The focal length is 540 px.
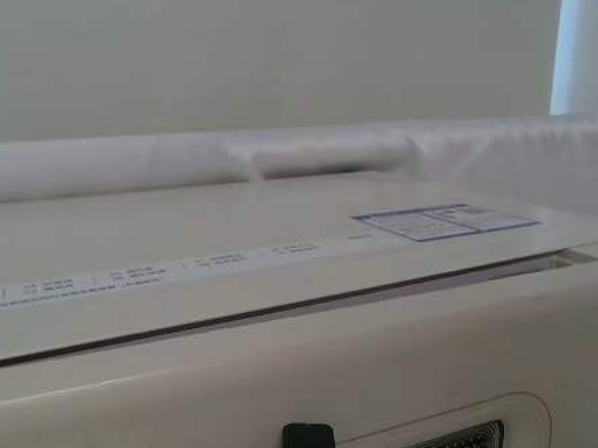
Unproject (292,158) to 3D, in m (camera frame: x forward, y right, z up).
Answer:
(0.496, -0.007, 0.059)

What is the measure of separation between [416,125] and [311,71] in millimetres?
130

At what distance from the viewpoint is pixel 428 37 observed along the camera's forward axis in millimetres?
687

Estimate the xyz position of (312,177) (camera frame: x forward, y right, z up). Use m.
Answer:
(0.505, 0.012, 0.043)

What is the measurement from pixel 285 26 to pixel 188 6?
0.108 m

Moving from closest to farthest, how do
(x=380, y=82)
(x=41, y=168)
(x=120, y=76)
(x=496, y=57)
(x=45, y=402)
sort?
1. (x=45, y=402)
2. (x=41, y=168)
3. (x=120, y=76)
4. (x=380, y=82)
5. (x=496, y=57)

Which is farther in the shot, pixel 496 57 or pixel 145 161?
pixel 496 57

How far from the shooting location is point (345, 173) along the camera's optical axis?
0.522 m

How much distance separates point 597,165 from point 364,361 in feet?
2.173

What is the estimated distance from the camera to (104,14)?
477 mm

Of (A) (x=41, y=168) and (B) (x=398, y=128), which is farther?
(B) (x=398, y=128)

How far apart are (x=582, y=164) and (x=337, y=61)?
1.132ft

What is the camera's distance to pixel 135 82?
50.4 centimetres

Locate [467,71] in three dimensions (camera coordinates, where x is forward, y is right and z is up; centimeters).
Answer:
(73.9, 22.5, 20.4)

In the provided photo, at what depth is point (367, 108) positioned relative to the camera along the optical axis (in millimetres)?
655

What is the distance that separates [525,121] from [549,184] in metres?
0.087

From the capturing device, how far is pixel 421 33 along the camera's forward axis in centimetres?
68.0

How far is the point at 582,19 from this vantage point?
0.850 m

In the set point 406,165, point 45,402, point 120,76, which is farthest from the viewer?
point 406,165

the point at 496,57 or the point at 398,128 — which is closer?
the point at 398,128

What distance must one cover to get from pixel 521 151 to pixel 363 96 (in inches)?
7.70

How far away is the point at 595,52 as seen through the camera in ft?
2.791

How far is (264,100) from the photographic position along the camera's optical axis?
1.903ft
